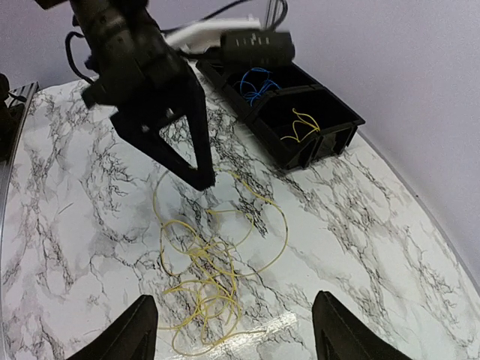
80 cm forward along the gripper axis — would that still leave it short of the black divided tray near (x=271, y=118)?
A) No
B) Yes
A) No
How far is the black divided tray near (x=271, y=118) displaced sideways from the gripper fingers?
A) 7.0 cm left
B) 7.0 cm right
B) 7.0 cm right
